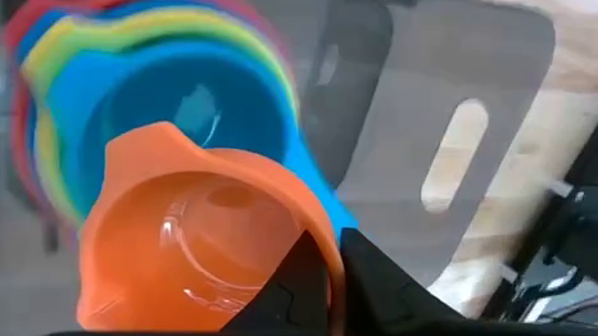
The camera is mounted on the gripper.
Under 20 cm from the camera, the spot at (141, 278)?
yes
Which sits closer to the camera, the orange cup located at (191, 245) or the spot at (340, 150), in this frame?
the orange cup located at (191, 245)
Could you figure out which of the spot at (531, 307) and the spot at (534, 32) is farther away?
the spot at (531, 307)
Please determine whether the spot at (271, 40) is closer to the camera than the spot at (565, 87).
yes
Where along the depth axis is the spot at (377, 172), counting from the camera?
approximately 28.3 cm
